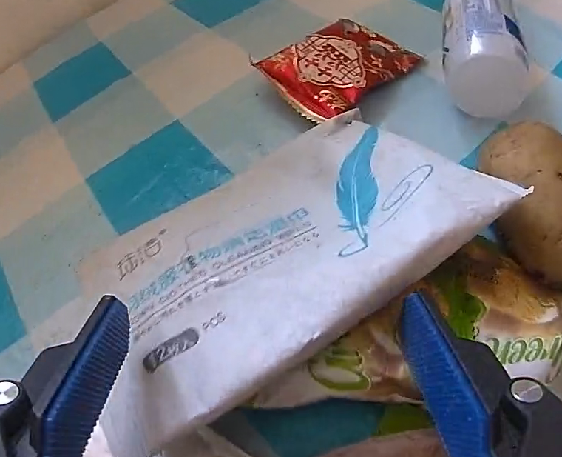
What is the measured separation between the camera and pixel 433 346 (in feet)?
0.307

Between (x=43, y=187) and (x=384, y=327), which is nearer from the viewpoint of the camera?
(x=384, y=327)

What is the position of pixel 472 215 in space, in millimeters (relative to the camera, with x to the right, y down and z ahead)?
(58, -3, 130)

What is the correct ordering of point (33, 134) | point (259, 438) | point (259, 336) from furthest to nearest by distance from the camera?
1. point (33, 134)
2. point (259, 438)
3. point (259, 336)

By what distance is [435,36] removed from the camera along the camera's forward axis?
0.786 ft

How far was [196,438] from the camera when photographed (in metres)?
0.143

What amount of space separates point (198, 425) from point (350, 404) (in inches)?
2.21

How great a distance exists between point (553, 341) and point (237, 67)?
20.8 centimetres

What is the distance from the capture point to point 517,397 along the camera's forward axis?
70mm

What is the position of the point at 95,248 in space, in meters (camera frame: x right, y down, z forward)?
(-0.082, 0.010, 0.191)

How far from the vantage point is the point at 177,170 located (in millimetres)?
209

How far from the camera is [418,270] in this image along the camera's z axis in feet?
0.425

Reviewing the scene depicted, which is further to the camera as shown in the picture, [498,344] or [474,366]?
[498,344]

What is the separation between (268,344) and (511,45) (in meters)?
0.164

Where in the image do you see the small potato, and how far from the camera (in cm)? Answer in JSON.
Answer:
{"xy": [545, 203], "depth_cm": 14.9}

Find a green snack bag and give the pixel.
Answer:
(493, 344)

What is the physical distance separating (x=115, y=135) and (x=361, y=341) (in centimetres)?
16.7

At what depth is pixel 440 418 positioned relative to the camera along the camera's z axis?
8.5 centimetres

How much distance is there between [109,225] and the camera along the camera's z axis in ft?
0.646

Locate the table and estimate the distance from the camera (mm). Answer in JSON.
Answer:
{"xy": [27, 173], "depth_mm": 220}
